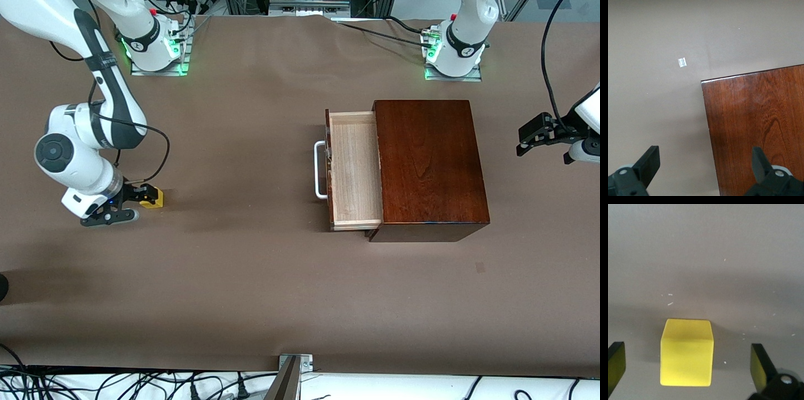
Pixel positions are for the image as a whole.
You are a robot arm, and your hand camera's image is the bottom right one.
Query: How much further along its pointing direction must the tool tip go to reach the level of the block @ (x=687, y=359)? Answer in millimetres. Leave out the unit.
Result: 34
